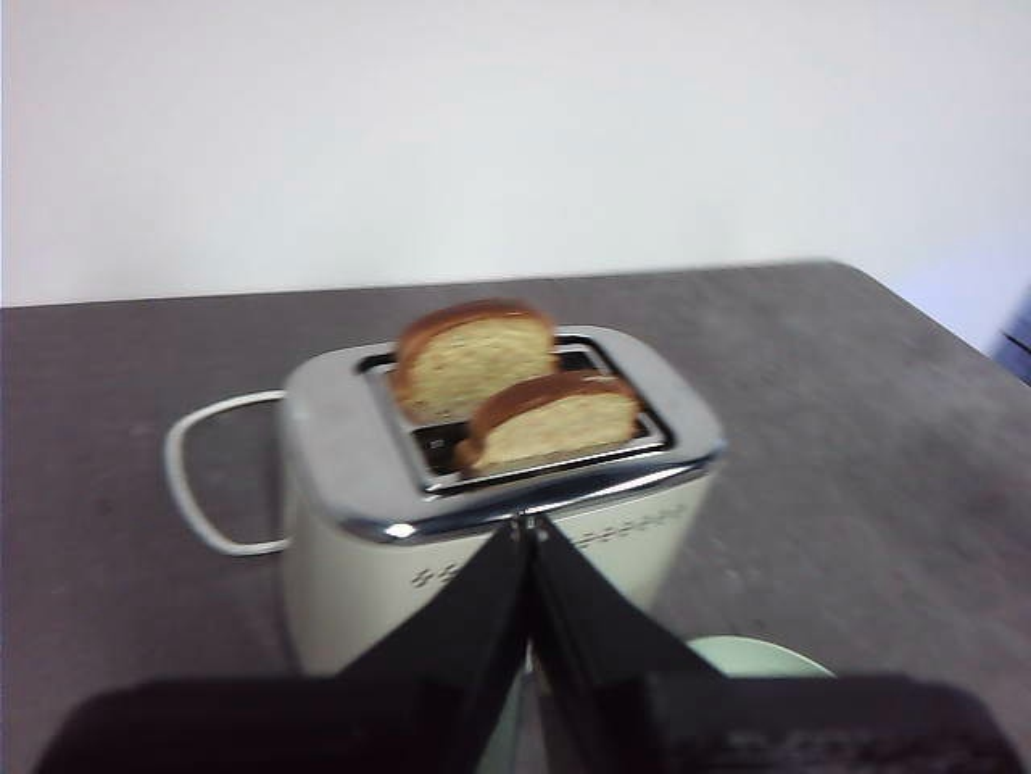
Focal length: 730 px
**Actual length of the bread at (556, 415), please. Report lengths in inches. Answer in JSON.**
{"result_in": 3.8}

